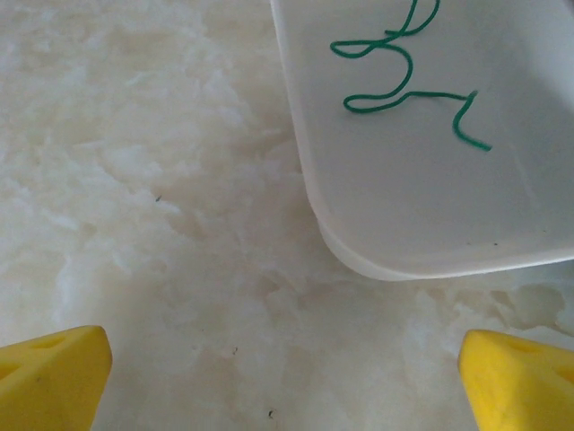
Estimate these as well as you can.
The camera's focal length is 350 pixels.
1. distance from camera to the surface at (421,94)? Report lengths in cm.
Its depth is about 25.0 cm.
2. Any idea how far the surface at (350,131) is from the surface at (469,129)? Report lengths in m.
Around 0.081 m, point to point.
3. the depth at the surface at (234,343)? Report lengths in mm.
I'd estimate 195 mm.
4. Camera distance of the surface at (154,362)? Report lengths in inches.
7.6 in or so.
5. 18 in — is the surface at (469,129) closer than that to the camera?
yes
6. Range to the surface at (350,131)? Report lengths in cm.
Somewhere near 24.2 cm.
